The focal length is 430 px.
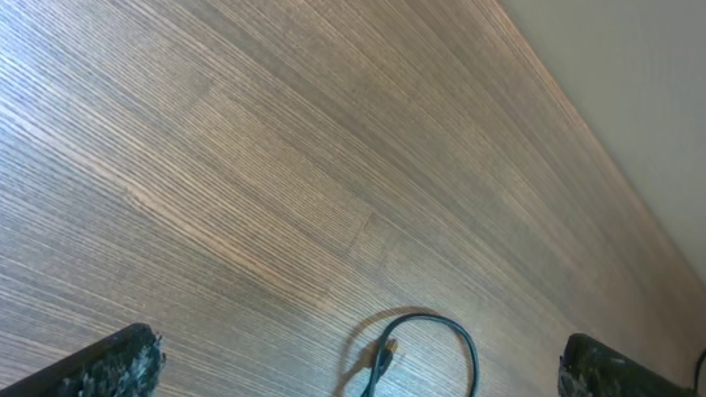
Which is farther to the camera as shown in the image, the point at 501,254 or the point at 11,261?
the point at 501,254

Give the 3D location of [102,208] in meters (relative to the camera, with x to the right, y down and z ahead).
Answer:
(-0.156, 0.006, 0.266)

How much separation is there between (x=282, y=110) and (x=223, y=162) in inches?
2.43

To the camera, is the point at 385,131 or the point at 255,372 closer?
the point at 255,372

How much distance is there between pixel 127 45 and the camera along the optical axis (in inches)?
10.80

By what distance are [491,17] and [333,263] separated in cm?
31.7

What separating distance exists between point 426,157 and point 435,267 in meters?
0.106

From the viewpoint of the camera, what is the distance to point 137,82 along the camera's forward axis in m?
0.278

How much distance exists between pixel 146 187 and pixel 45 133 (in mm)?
62

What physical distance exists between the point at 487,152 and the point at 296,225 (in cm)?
23.0

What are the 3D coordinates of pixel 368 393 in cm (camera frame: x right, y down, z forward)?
(1.4, 16.9, 36.4)

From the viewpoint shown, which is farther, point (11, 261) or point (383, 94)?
point (383, 94)

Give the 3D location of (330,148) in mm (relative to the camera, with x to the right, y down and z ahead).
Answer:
(-18, -41, 350)

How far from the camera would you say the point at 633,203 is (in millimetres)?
609

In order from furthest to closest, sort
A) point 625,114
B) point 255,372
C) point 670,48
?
point 625,114, point 670,48, point 255,372

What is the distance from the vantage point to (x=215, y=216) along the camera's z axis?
0.991ft

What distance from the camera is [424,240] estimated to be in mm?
401

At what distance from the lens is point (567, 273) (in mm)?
520

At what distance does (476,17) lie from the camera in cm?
44.2

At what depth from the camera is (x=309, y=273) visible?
339 millimetres

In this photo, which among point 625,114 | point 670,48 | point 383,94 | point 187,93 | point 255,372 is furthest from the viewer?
point 625,114

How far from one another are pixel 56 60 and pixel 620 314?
2.277 ft

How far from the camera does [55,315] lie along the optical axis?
9.95 inches
